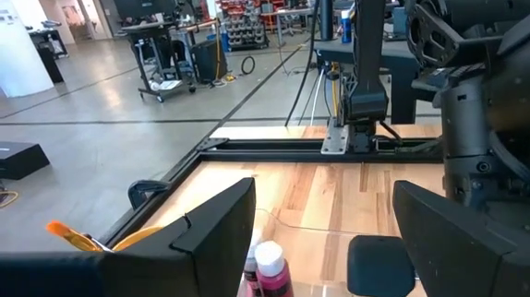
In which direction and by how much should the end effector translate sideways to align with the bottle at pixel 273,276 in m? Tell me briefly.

Looks like 0.033 metres left.

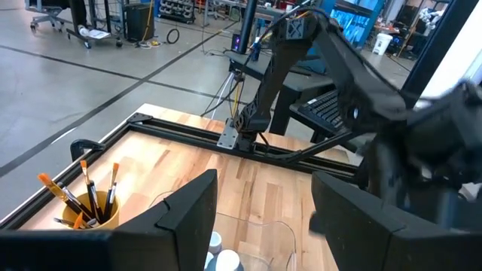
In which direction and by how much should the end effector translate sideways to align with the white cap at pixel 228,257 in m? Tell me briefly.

Looks like 0.029 metres left.

